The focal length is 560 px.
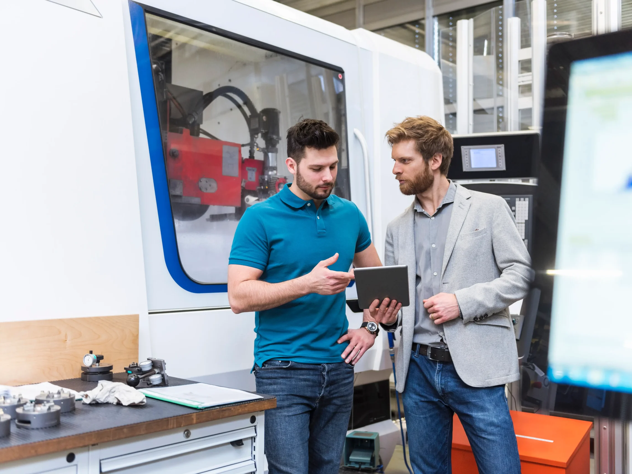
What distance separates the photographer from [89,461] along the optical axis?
48.1 inches

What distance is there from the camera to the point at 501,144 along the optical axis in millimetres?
2831

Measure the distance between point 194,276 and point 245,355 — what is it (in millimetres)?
375

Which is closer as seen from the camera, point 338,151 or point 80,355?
point 80,355

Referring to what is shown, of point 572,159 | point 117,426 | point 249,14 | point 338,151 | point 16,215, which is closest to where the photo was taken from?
point 572,159

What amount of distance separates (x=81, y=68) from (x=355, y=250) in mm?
1115

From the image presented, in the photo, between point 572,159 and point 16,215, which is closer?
point 572,159

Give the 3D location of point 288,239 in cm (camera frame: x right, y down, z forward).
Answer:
(-9, 1, 181)

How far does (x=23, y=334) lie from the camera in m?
1.61

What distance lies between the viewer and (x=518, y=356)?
2.22 meters

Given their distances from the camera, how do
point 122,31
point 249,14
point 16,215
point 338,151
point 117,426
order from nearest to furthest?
point 117,426
point 16,215
point 122,31
point 249,14
point 338,151

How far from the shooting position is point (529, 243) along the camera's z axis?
9.06 ft

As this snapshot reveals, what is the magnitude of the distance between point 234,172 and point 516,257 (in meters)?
1.19

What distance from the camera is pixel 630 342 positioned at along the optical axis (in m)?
0.33

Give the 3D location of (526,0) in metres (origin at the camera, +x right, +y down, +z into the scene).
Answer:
(1.15, -1.29, 3.03)

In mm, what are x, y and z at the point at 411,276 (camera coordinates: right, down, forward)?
(314, 131, 1821)

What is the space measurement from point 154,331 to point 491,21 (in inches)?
107

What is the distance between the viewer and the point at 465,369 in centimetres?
165

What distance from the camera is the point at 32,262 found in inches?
64.8

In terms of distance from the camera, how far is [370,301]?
66.3 inches

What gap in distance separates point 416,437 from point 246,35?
170cm

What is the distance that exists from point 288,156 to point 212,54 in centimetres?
66

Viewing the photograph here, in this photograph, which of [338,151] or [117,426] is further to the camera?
[338,151]
